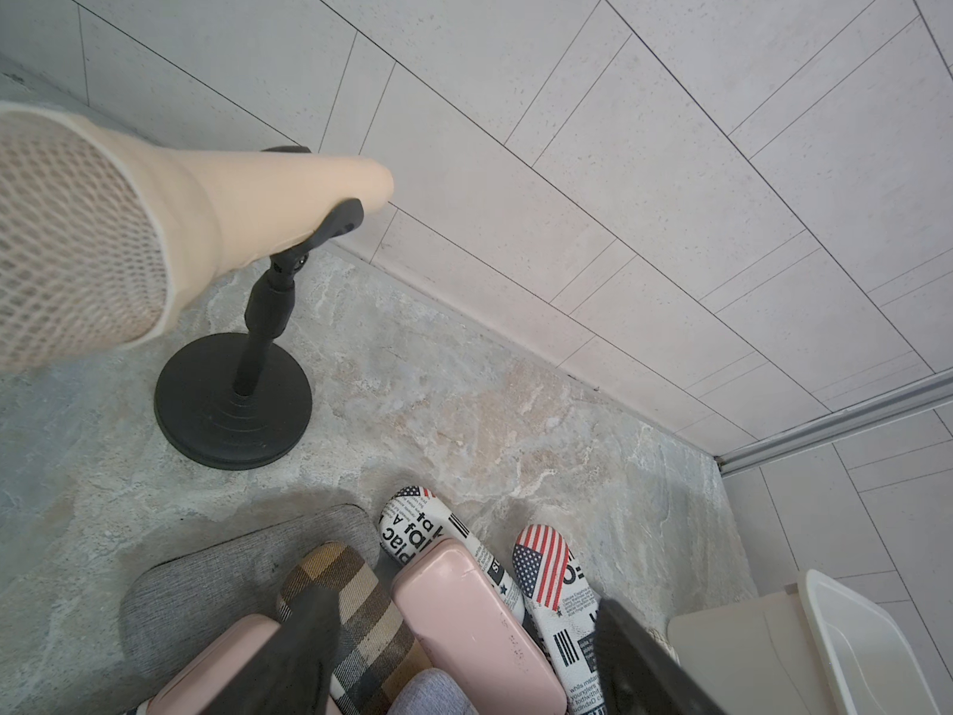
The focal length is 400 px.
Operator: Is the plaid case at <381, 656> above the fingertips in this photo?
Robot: no
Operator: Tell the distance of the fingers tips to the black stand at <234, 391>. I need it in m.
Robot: 0.292 m
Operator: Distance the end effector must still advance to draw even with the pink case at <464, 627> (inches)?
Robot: 5.0 in
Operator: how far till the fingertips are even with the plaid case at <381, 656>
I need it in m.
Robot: 0.093 m
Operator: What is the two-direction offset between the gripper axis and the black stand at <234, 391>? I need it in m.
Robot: 0.187 m to the left, 0.065 m down
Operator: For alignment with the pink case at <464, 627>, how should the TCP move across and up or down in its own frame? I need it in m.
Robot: 0.004 m to the left, 0.209 m down
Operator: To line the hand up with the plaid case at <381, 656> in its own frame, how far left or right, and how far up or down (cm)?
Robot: 5.8 cm to the left, 18.5 cm down
